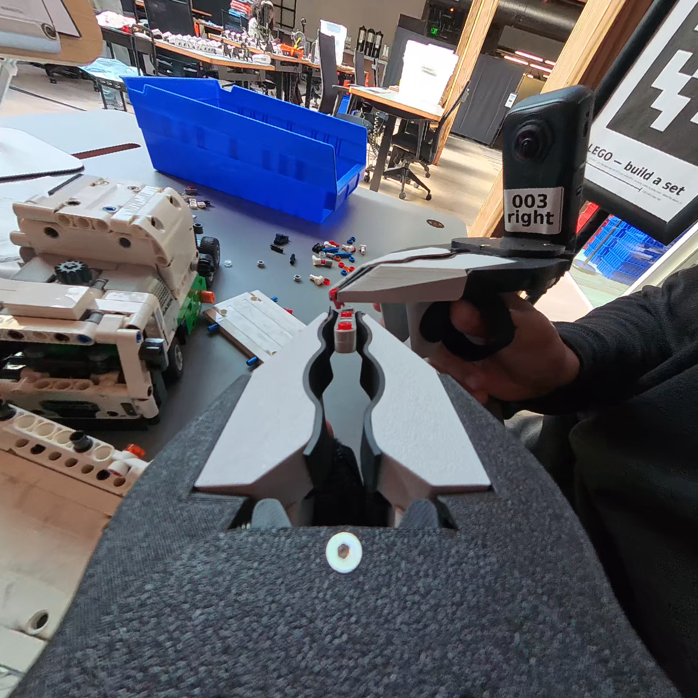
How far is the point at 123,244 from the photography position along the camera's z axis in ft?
0.517

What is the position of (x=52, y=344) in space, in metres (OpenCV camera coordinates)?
(-0.146, -0.002, 0.144)

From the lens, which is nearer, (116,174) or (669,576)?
(669,576)

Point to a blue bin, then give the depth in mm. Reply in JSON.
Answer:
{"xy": [245, 151], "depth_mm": 384}

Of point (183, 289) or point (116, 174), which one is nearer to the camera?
point (183, 289)

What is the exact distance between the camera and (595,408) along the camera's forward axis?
288 millimetres

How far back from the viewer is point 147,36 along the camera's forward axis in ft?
6.949

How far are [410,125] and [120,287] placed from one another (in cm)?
392.7

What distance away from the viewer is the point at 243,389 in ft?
0.295

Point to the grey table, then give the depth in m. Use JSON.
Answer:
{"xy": [377, 226], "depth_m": 0.477}

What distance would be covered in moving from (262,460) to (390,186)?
373.8 cm

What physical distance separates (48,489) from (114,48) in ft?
14.724

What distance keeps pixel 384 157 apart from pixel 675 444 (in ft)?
9.680

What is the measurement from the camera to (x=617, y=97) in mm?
456

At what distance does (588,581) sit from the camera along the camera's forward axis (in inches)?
1.96

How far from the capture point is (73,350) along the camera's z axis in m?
0.147

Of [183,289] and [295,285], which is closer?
[183,289]

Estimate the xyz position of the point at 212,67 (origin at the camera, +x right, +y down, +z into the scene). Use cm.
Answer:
(-115.1, -237.9, 247.5)

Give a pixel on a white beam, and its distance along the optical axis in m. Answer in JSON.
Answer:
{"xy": [60, 449], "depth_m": 0.116}

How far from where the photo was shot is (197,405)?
0.635 feet

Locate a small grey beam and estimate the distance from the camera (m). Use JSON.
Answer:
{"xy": [344, 336], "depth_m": 0.120}
